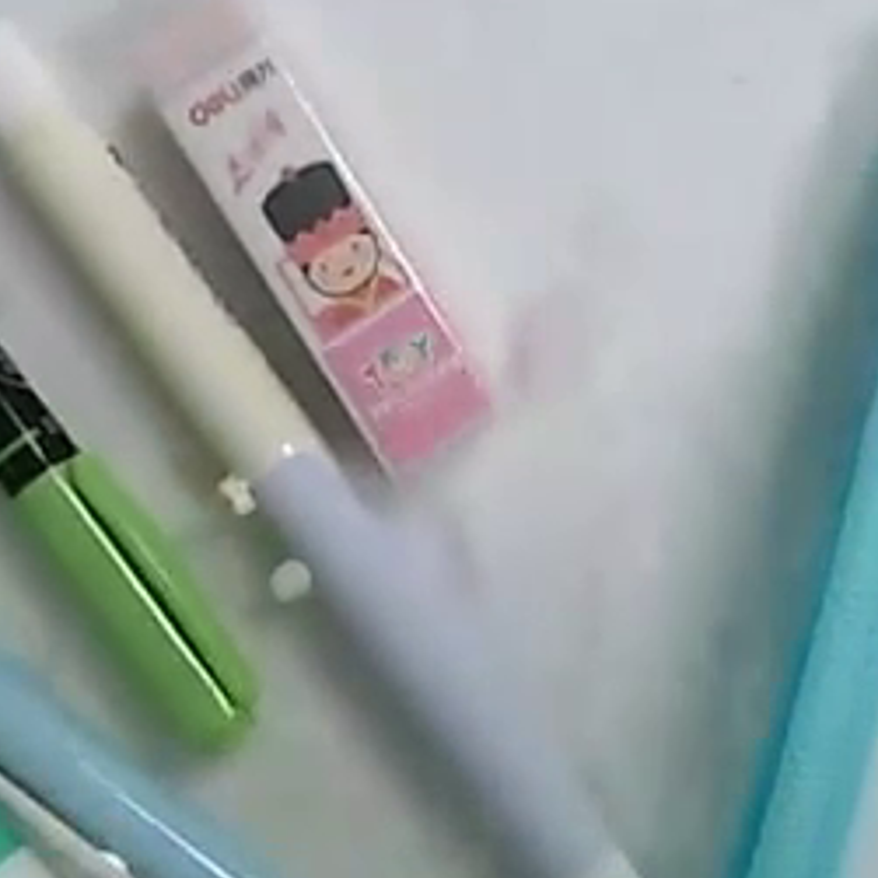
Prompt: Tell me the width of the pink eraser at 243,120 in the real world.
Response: Roughly 1.4 centimeters.

